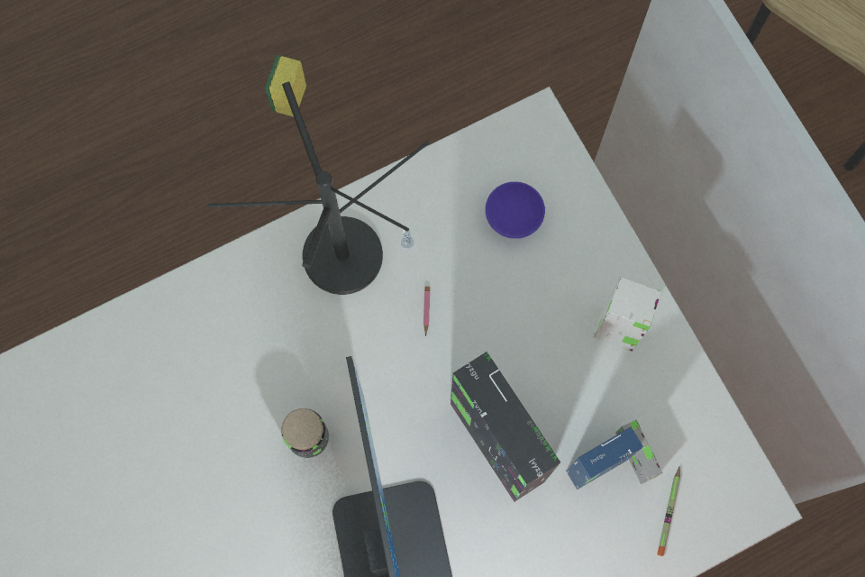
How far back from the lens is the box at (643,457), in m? 1.99
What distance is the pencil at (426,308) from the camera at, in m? 2.12
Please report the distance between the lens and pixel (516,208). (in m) 2.17
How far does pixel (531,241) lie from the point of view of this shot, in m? 2.16
